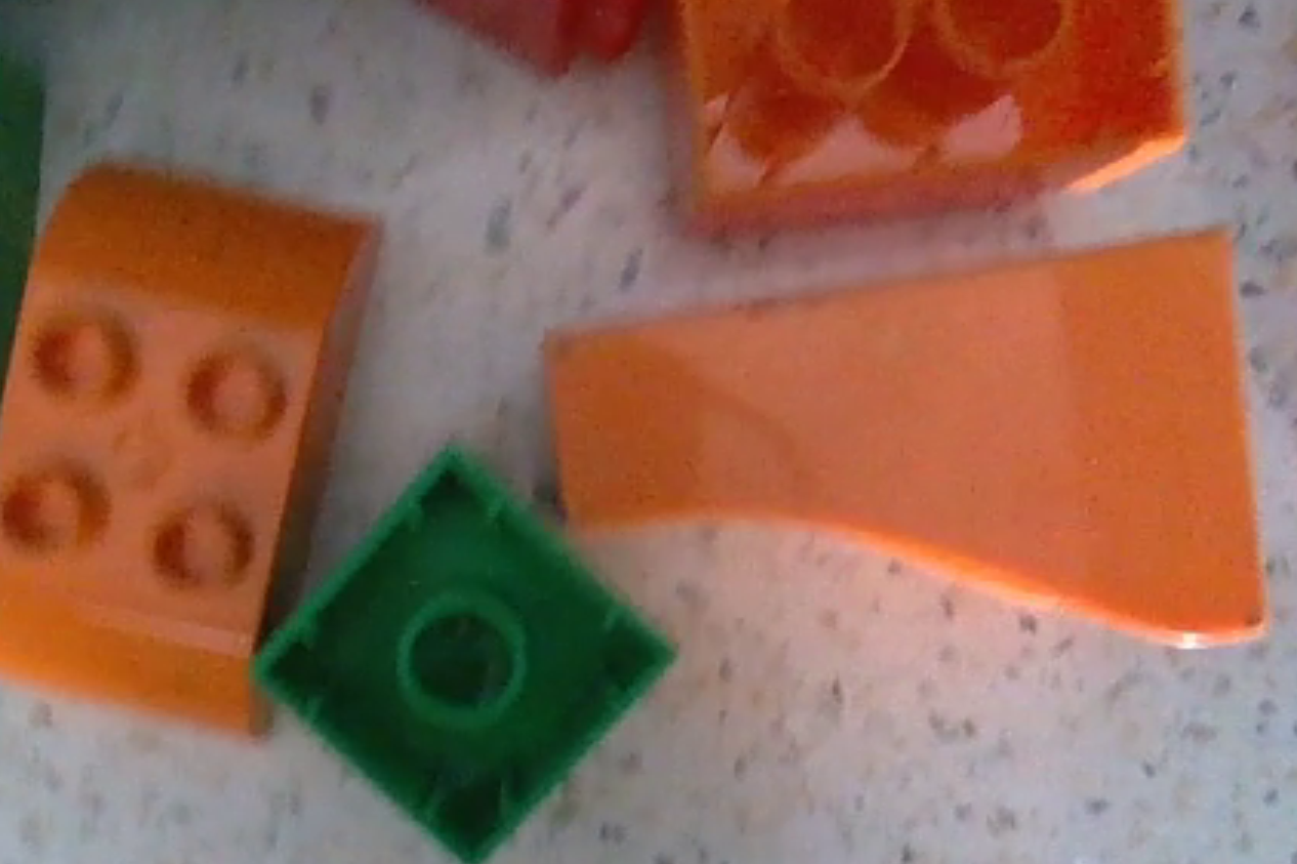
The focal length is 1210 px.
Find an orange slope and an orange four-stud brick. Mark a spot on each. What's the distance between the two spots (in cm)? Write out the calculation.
Orange slope: pixel (920, 450), depth: about 11.1 cm
Orange four-stud brick: pixel (167, 490), depth: about 12.4 cm
Difference across the image: about 7.3 cm
Depth difference = 12.4 - 11.1 = 1.3 cm
Distance = sqrt(difference across the image^2 + depth difference^2) = sqrt(7.3^2 + 1.3^2) = 7.4 cm
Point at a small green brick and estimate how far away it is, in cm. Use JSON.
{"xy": [462, 653], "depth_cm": 12.4}
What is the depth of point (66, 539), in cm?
12.4
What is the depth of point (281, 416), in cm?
12.3
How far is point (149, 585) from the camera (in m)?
0.124
